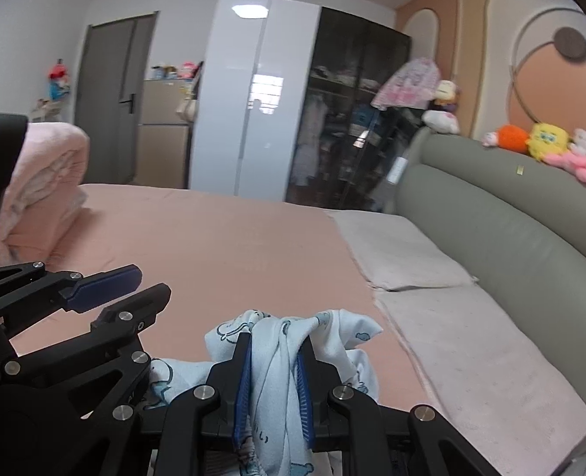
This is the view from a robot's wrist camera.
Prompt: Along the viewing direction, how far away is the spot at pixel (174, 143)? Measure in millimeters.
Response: Its depth is about 1871mm.

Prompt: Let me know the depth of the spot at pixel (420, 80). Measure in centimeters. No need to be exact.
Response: It's about 138cm away.

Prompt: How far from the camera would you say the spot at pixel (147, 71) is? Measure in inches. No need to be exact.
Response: The depth is 67in.

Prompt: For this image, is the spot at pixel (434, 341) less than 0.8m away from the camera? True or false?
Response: true

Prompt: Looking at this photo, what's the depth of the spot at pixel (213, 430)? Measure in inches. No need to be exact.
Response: The depth is 2in.

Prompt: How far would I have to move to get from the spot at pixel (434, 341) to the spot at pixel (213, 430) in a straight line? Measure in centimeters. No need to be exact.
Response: They're about 64cm apart.

